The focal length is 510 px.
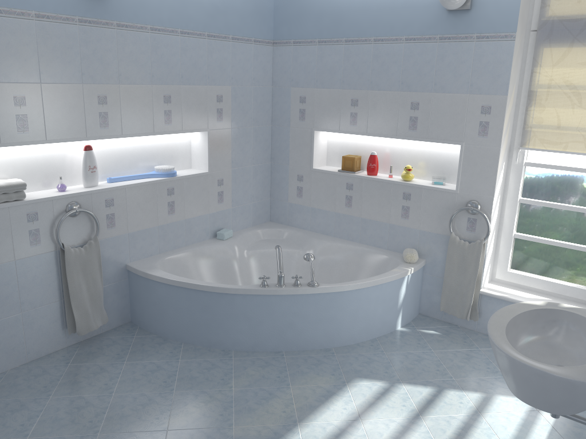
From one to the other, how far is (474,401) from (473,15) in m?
2.40

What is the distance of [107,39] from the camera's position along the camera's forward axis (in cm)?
314

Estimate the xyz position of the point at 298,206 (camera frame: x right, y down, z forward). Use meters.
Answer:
(0.05, -0.11, 4.49)

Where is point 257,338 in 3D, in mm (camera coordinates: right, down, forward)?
(-233, 776, 3302)

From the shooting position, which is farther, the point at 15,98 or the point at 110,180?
the point at 110,180

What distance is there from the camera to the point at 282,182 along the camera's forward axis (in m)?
4.55

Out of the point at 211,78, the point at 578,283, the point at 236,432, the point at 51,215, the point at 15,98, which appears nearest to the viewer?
the point at 236,432

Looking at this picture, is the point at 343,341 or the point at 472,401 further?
the point at 343,341

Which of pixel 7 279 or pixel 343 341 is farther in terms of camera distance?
pixel 343 341

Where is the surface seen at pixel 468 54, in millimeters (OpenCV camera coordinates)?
(1161, -1093, 3349)

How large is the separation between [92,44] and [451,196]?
101 inches

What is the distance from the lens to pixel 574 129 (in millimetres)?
3204

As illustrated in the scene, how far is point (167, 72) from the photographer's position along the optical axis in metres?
3.54

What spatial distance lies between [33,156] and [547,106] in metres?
3.25

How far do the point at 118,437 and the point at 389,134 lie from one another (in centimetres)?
268

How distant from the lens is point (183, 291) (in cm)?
331

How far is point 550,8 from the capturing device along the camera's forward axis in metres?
3.16

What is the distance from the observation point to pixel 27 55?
2.79 metres

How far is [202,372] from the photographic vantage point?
3.07m

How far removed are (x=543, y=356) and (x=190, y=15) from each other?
3.08 meters

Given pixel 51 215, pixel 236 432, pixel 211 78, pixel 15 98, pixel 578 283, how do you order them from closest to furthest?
1. pixel 236 432
2. pixel 15 98
3. pixel 51 215
4. pixel 578 283
5. pixel 211 78

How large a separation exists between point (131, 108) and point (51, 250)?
1047 millimetres

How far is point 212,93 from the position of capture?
3.89m
